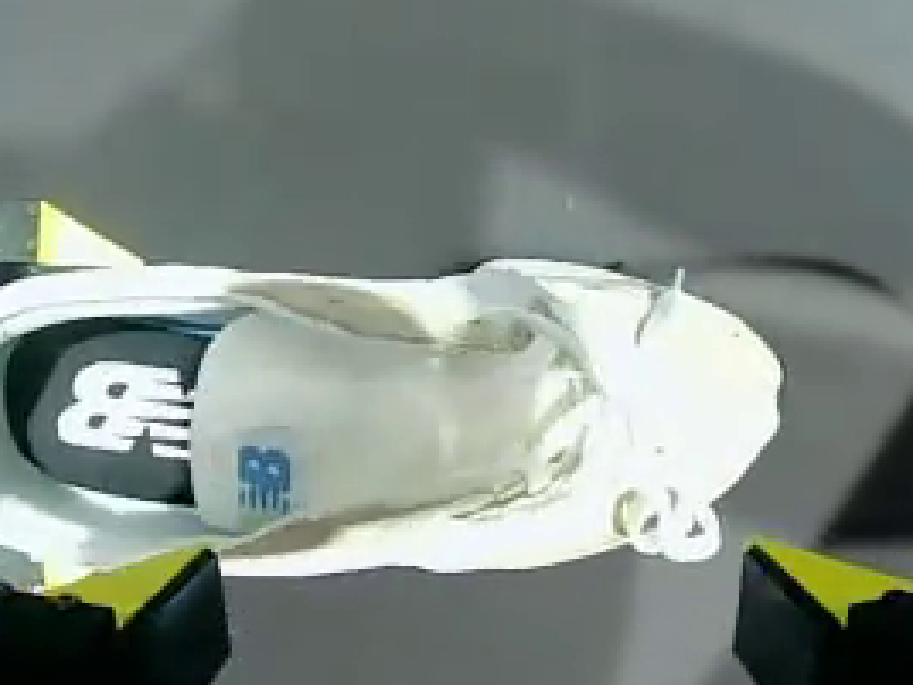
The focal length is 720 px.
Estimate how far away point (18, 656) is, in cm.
6.1
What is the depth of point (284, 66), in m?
0.260
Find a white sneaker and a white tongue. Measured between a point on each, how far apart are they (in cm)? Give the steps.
White sneaker: at (509, 414), depth: about 19.4 cm
White tongue: at (318, 424), depth: about 18.1 cm
Offset across the image: about 5.0 cm
Depth offset = 19.4 - 18.1 = 1.3 cm
Distance = sqrt(offset across the image^2 + depth offset^2) = sqrt(5.0^2 + 1.3^2) = 5.2 cm
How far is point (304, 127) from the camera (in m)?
0.261
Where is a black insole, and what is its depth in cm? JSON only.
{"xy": [100, 397], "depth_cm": 19.8}
